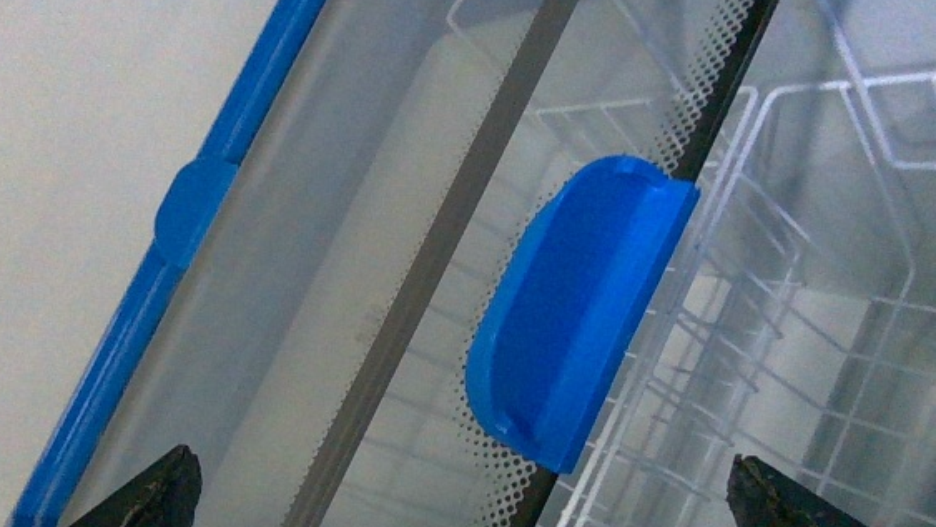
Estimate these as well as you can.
* **estimated depth of the lid handle at (579, 311):** 170 millimeters
* **the lid handle at (579, 311) offset from gripper (L/R):** 36 millimeters right
